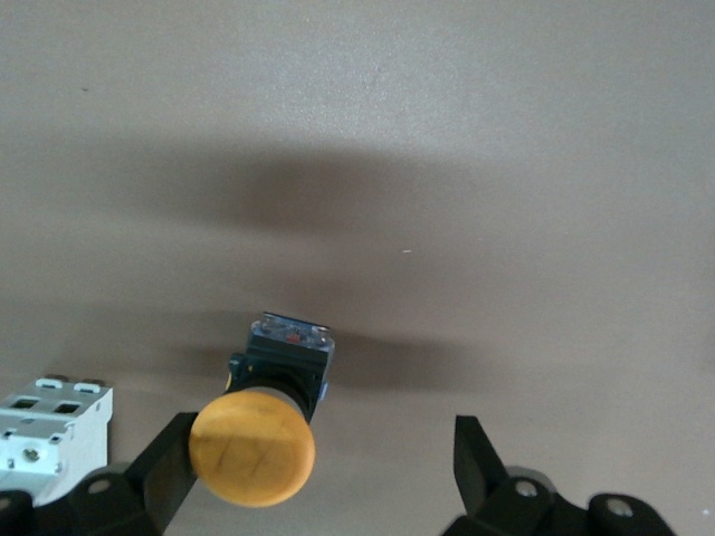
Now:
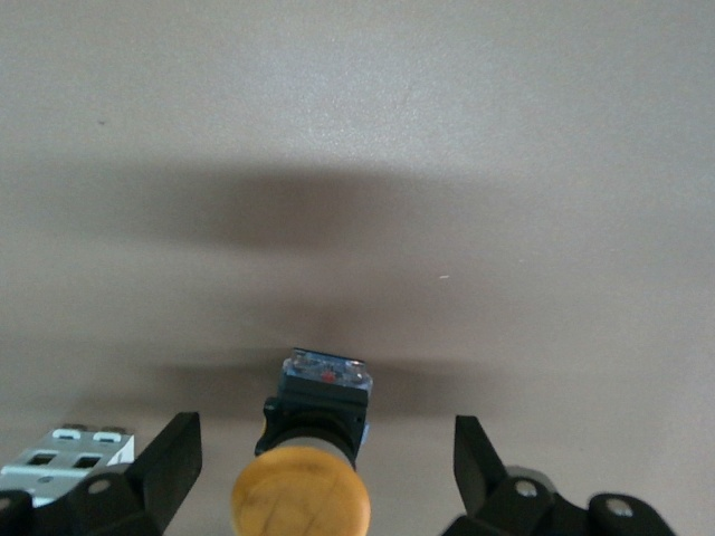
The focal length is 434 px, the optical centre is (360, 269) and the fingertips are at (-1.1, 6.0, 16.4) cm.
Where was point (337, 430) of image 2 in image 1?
[295, 385]
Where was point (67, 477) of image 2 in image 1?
[47, 420]
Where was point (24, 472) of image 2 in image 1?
[7, 414]
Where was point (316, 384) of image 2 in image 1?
[281, 344]
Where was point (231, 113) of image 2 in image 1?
[209, 86]
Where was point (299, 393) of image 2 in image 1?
[264, 352]
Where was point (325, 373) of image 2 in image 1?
[290, 335]
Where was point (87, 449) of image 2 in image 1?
[68, 397]
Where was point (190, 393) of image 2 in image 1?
[167, 351]
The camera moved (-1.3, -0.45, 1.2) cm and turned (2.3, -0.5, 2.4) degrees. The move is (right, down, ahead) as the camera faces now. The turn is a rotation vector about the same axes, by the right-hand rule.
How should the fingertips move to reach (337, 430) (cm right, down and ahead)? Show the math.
In image 1: (295, 385)
Lens distortion: small
Without the rotation = (295, 385) rotated by (-2.3, 0.5, -2.4) degrees = (303, 406)
Shift in x = 303 - 337 = -34 px
Pixels from centre = 303 - 360 = -57 px
Depth = (focal length * move right - pixels from centre * move ahead) / shift = (434 * (-1.3) - (-57) * 1.2) / (-34) = (-564.2 - (-68.4)) / (-34) = -495.8 / (-34) = 14.6 cm
Right of the camera = (x - centre x) * depth / focal length = (337 - 360) * 14.6 / 434 = -0.8 cm
Down from the camera = (y - centre y) * depth / focal length = (430 - 269) * 14.6 / 434 = 5.4 cm
Offset = (right, down, depth) - fingertips = (-0.8, 5.4, 14.6) - (-1.1, 6.0, 16.4) = (0.3, -0.6, -1.8) cm
If I closed now, would that point be between the fingertips? yes
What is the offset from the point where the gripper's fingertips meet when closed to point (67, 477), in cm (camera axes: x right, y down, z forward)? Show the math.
In image 1: (47, 420)
Lens distortion: small
Without the rotation = (47, 420) rotated by (-2.3, 0.5, -2.4) degrees = (55, 452)
Shift in y = 452 - 477 = -25 px
Pixels from centre = 452 - 269 = 183 px
Depth = (focal length * move down - pixels from centre * move ahead) / shift = (434 * (-0.45) - 183 * 1.2) / (-25) = (-195.3 - 219.6) / (-25) = -414.9 / (-25) = 16.6 cm
Right of the camera ~ -11.4 cm
Down from the camera ~ 8.1 cm
Offset = (right, down, depth) - fingertips = (-11.4, 8.1, 16.6) - (-1.1, 6.0, 16.4) = (-10.3, 2.1, 0.2) cm
If I closed now, would that point be between the fingertips? no
